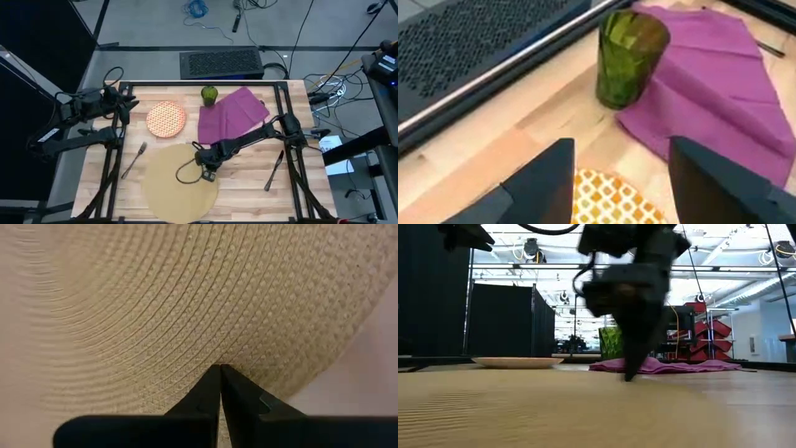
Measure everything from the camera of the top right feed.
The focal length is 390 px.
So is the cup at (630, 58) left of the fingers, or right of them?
right
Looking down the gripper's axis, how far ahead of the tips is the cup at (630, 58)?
roughly 0.350 meters
